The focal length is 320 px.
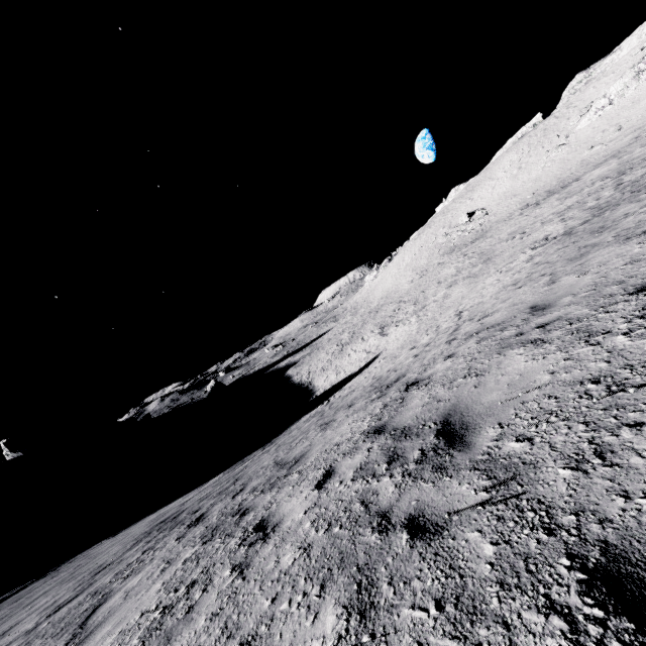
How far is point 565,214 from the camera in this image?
2145 centimetres

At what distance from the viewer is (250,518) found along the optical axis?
5.01 meters

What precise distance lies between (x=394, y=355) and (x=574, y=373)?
19.3 metres

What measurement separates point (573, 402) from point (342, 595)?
237 centimetres

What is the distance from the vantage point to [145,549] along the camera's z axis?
25.1ft

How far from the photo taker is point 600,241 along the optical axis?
29.5 ft

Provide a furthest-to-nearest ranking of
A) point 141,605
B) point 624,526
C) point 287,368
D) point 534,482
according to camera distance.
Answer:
point 287,368 → point 141,605 → point 534,482 → point 624,526

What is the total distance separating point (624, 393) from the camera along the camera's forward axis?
2443 millimetres

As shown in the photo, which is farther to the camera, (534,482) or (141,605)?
(141,605)

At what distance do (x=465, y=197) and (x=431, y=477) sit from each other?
7123 centimetres

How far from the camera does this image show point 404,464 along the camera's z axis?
3479 millimetres

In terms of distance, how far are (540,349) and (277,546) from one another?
3.94 meters

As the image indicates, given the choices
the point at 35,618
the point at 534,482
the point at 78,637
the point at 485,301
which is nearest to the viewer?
the point at 534,482

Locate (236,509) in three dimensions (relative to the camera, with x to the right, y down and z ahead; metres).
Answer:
(-1.64, 3.55, 6.15)

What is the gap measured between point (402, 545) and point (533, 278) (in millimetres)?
10627

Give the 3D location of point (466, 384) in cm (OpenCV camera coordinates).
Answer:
(208, 88, 468)

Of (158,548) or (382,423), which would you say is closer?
(382,423)

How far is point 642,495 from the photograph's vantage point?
1652mm

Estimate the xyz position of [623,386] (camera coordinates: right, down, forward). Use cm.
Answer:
(235, 49, 253)

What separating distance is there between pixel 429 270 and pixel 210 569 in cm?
5140

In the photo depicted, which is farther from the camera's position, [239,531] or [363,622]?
[239,531]

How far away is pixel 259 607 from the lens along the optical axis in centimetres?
260

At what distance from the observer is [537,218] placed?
2833 centimetres
